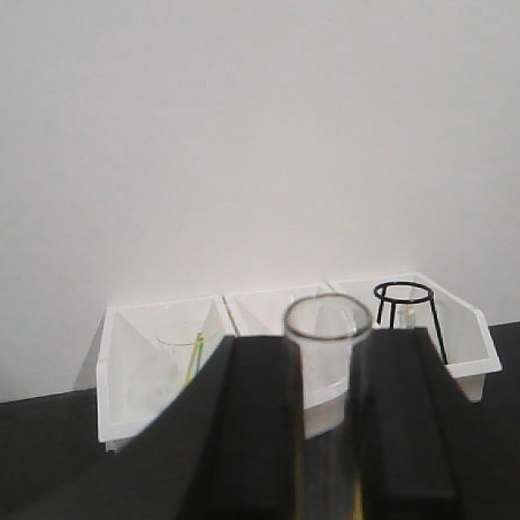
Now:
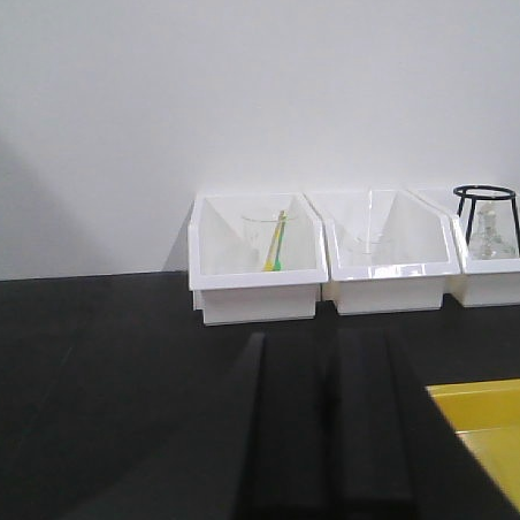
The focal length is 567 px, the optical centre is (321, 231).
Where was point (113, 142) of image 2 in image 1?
[11, 261]
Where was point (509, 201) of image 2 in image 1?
[427, 303]
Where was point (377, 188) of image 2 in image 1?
[299, 284]
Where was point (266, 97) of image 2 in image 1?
[179, 203]
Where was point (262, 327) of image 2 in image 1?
hidden
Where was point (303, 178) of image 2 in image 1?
[221, 281]
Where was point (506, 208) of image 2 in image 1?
[425, 309]
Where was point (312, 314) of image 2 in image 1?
hidden
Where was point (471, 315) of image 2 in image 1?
hidden
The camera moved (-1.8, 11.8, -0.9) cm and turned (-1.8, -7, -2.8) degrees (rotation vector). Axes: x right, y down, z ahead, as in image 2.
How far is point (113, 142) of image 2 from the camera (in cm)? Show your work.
Same point in image 1: (11, 261)
Lens distortion: small
With the camera's turn undone = (11, 261) rotated by (1.8, 7, 2.8) degrees = (95, 229)
Disparity in y = 229 - 142 = 87 px
Pixels from centre = 229 - 231 = -2 px
Depth = (focal length · move down - pixels from centre · move ahead) / disparity = (567 · 11.8 - (-2) · (-0.9)) / 87 = (6690.6 - 1.8) / 87 = 6688.8 / 87 = 76.9 cm
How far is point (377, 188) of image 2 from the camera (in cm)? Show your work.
Same point in image 1: (299, 284)
Lens distortion: small
With the camera's turn undone = (299, 284) rotated by (1.8, 7, 2.8) degrees = (366, 267)
Disparity in y = 267 - 188 = 79 px
Pixels from centre = 267 - 231 = 36 px
Depth = (focal length · move down - pixels from centre · move ahead) / disparity = (567 · 11.8 - 36 · (-0.9)) / 79 = (6690.6 - (-32.4)) / 79 = 6723 / 79 = 85.1 cm
